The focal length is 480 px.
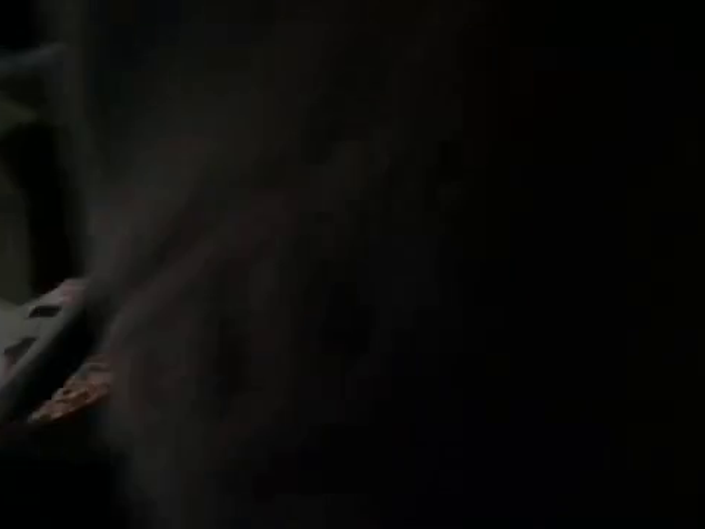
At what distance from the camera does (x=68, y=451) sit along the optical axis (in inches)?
2.26

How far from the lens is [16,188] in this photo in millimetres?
120

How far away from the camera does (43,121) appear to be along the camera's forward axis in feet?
0.45

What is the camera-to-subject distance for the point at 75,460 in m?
0.05

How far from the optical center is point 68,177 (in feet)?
0.45

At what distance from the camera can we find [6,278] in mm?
130
